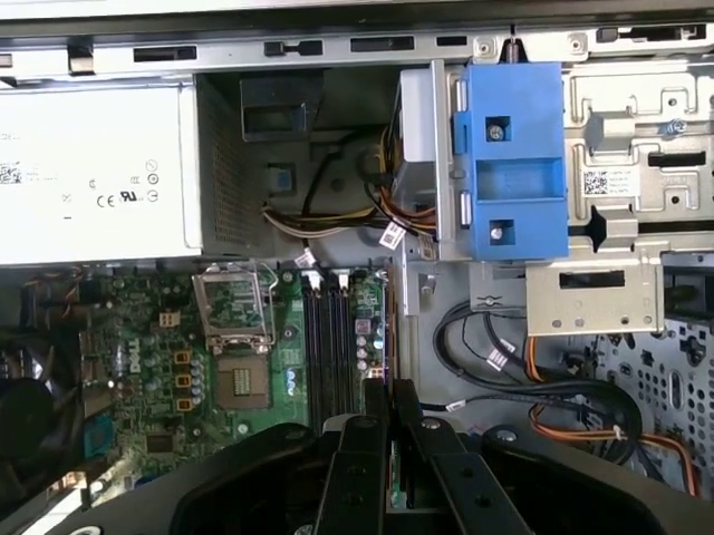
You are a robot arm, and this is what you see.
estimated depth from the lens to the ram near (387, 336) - 33.4 centimeters.
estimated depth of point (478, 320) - 35.2 centimeters.
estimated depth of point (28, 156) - 19.6 centimeters.
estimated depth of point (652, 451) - 26.3 centimeters.
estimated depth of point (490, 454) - 10.5 centimeters.
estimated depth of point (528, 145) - 18.2 centimeters.
